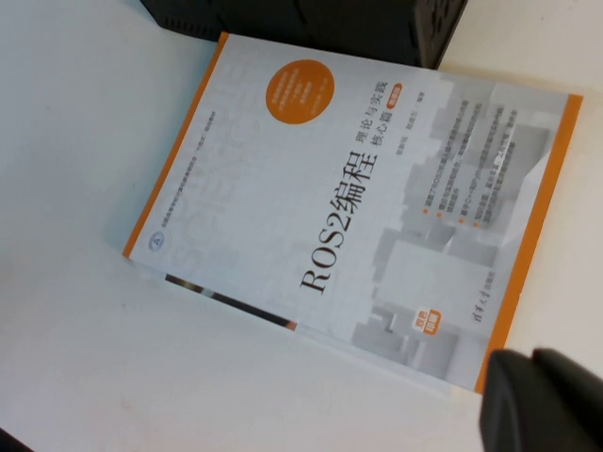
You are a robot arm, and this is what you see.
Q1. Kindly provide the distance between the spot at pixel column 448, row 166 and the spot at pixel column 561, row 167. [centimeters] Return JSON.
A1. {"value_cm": 6.5}

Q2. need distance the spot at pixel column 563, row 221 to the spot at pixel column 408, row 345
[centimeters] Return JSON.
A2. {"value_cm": 12.7}

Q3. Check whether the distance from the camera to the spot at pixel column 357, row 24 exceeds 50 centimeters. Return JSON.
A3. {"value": false}

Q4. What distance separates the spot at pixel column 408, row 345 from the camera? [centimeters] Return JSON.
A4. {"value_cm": 34.0}

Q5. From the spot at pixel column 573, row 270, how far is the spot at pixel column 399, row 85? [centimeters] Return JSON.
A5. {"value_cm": 16.3}

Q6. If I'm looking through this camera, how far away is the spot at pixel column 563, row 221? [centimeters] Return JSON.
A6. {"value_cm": 36.1}

